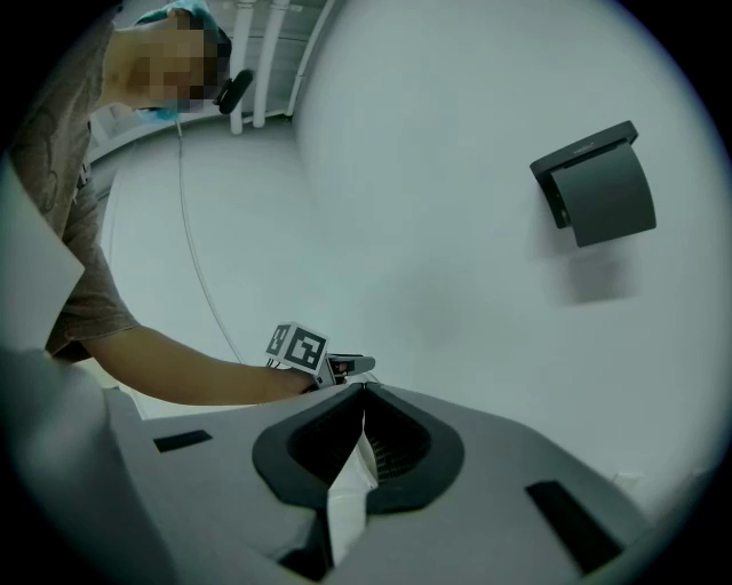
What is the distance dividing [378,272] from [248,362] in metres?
0.82

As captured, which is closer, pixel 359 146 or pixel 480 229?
pixel 480 229

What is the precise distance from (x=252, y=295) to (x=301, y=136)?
4.243ft

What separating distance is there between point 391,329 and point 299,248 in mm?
746

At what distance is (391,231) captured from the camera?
58.9 centimetres

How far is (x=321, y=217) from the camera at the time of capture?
1.07 metres

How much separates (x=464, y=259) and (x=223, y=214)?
1.27 meters

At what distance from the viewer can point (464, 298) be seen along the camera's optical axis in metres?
0.42

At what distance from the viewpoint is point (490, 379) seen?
389 millimetres

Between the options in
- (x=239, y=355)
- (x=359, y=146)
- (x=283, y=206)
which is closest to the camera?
(x=359, y=146)

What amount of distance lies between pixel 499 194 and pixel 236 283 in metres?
1.15

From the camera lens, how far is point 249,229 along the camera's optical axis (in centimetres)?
90.0

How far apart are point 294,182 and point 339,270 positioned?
0.76 m

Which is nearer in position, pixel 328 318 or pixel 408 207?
pixel 408 207

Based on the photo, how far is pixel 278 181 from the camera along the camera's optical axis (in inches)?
40.47

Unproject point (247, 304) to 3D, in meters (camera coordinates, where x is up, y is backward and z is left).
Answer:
(-0.072, -0.836, 0.653)

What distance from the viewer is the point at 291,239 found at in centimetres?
101.1

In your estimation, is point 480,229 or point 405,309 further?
point 405,309

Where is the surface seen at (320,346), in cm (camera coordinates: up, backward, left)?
(-8.6, -25.6, 7.1)

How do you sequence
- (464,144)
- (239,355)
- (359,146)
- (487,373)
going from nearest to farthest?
(464,144)
(487,373)
(359,146)
(239,355)

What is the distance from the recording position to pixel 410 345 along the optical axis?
660mm

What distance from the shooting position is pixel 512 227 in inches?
10.93

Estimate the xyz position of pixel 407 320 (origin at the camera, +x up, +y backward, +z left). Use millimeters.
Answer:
(-110, -635, -154)
